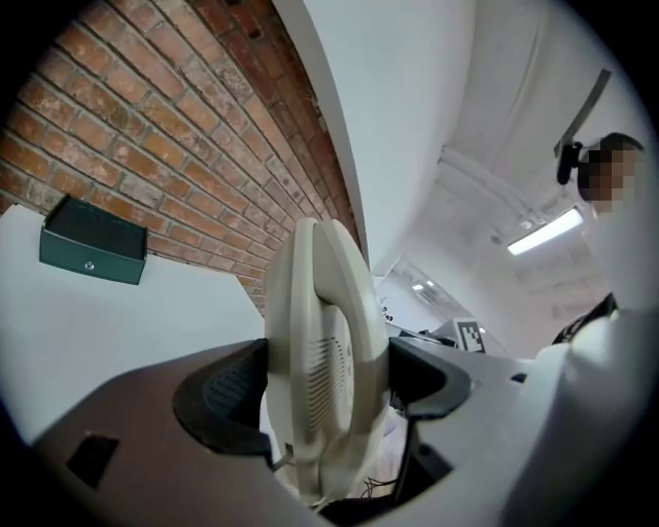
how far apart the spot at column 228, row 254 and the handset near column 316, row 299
about 23.7 in

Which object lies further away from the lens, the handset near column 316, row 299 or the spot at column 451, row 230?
the spot at column 451, row 230

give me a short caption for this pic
gripper holding a beige telephone by a brick wall

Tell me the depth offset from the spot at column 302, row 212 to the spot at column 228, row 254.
about -6.7 in

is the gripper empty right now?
no, it's holding something

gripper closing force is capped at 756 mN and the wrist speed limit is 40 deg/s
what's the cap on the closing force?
the closing force is capped at 756 mN.

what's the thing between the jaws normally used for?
making phone calls

